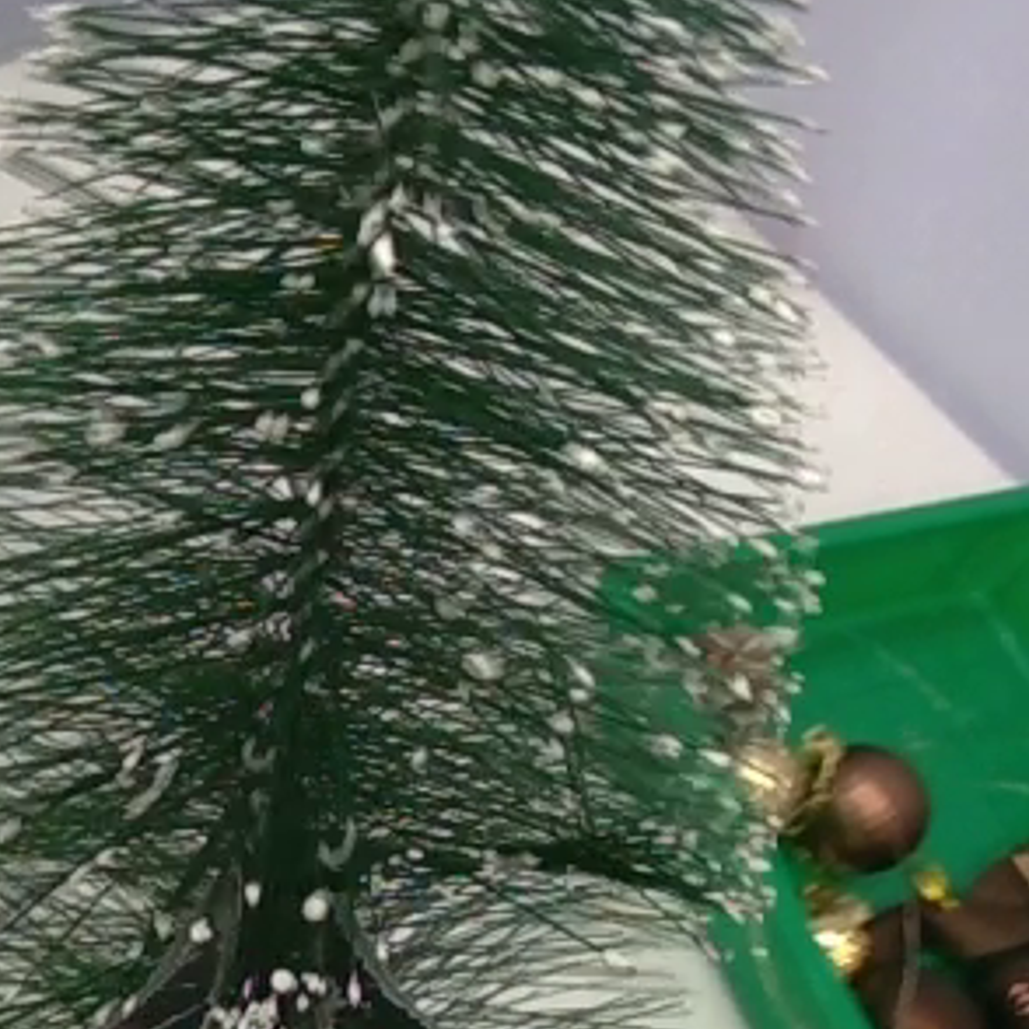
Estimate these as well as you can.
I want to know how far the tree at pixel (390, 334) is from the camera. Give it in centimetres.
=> 12.9 centimetres
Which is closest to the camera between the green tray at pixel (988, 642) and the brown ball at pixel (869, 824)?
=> the brown ball
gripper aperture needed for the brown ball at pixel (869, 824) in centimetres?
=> 3.8 centimetres
